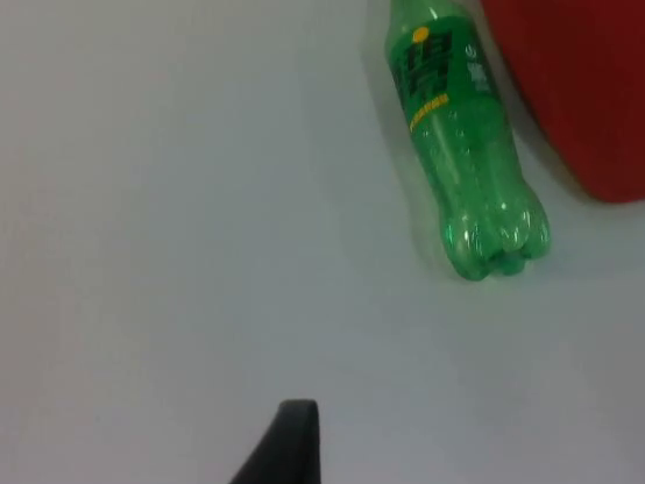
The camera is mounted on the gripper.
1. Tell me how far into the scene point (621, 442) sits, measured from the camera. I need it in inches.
16.2 inches.
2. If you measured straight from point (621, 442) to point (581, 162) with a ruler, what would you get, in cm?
17.7 centimetres.
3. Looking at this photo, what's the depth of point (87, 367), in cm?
40.1 centimetres.
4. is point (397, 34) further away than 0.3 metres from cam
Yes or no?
Yes.
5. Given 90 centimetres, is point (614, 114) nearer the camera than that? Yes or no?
Yes.
